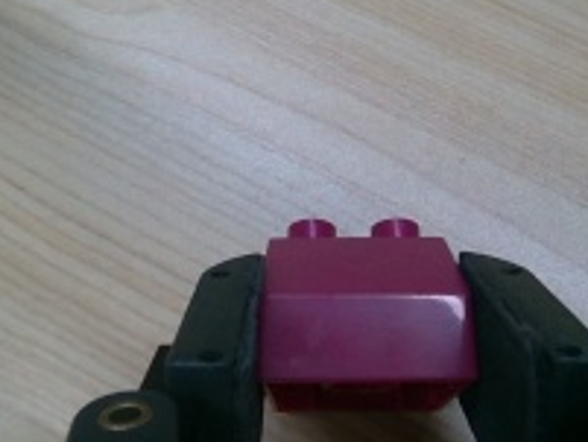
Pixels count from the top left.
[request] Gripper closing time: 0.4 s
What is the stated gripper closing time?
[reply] 0.4 s
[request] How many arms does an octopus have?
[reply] An octopus has eight arms.
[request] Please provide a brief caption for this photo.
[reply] Magenta toy brick between gripper jaws
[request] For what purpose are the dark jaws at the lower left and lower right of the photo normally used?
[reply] They are normally used for gripping and holding objects.
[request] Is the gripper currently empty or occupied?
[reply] Occupied
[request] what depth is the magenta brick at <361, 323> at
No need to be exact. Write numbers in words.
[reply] three inches
